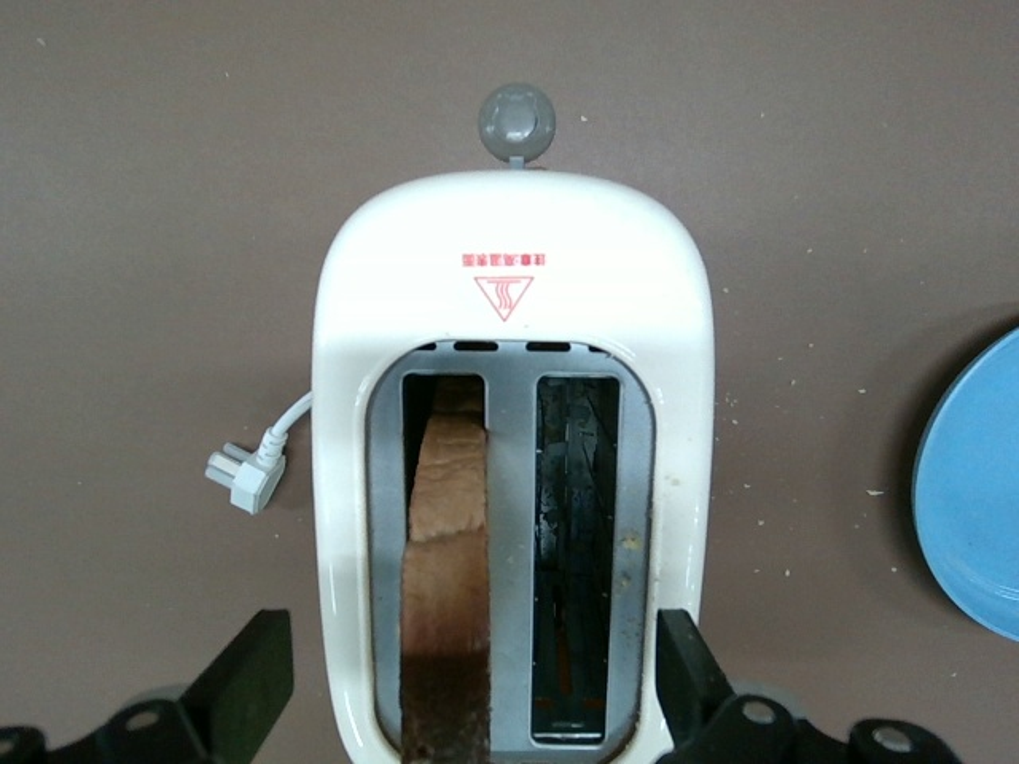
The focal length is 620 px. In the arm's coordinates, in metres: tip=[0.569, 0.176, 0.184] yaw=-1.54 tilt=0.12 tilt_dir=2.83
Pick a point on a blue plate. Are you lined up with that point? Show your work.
Blue plate: at (967, 465)
Where the gripper would land: (475, 622)
Offset right in the image ≈ 0.255 m
Offset up in the image ≈ -0.022 m, ignoring height (the point only appears above the landing spot because of the viewpoint)
Image right, in the arm's axes = (cos(yaw), sin(yaw)) = (cos(-1.54), sin(-1.54)) = (0.031, -1.000)
Image up, in the arm's axes = (-sin(yaw), cos(yaw)) = (1.000, 0.031)
Move = offset right × image right + offset up × image up = 0.255 × (0.031, -1.000) + (-0.022) × (1.000, 0.031) = (-0.014, -0.256) m
New position = tip + move = (0.569, 0.176) + (-0.014, -0.256) = (0.555, -0.080) m
Length of the move = √((-0.014)² + (-0.256)²) = 0.256 m
Lined up (within 0.02 m)? 0.256 ≥ 0.02, so no
